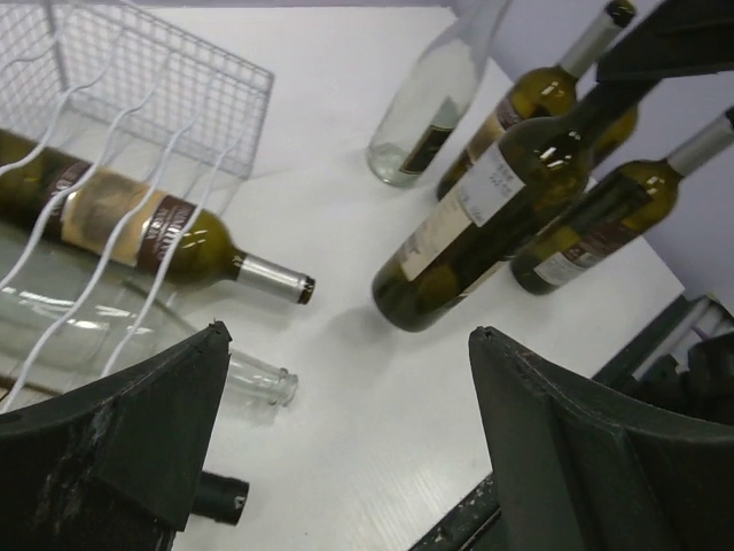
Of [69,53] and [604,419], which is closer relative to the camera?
[604,419]

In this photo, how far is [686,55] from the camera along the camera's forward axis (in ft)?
0.829

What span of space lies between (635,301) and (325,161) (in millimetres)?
511

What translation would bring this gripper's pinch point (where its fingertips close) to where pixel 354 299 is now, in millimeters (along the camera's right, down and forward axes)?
(-10, 1, 339)

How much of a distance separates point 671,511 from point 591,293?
657mm

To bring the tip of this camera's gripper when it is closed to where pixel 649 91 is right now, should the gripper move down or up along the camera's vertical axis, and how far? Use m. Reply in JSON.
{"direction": "up", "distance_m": 0.137}

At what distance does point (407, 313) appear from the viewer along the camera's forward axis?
404mm

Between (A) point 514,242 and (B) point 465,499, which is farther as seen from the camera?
(B) point 465,499

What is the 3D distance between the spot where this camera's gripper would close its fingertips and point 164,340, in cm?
24.8

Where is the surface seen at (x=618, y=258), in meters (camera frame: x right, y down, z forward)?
(0.400, -0.036, 0.717)

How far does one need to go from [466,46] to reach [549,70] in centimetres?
9.3

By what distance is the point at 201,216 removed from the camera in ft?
1.238

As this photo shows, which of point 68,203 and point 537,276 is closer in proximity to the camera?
point 68,203

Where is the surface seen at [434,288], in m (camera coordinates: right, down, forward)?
(0.054, 0.006, 0.378)

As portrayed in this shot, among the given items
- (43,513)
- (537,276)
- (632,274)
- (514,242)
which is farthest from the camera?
(632,274)

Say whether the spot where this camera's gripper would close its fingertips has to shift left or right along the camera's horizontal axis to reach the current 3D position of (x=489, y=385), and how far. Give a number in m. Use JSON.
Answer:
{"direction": "right", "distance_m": 0.041}

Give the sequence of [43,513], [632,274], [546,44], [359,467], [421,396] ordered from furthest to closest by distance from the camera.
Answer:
1. [546,44]
2. [632,274]
3. [421,396]
4. [359,467]
5. [43,513]

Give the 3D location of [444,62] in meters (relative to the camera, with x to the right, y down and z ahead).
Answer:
(0.076, -0.224, 0.458)

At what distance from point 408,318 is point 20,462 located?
357 millimetres

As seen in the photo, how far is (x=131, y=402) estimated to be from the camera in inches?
3.49

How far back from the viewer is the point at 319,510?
1.233 feet

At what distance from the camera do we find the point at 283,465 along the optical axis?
0.382 meters

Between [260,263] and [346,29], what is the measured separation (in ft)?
1.695

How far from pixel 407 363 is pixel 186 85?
16.59 inches

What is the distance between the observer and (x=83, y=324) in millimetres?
310

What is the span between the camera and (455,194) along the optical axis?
350mm

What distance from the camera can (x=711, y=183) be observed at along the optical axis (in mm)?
695
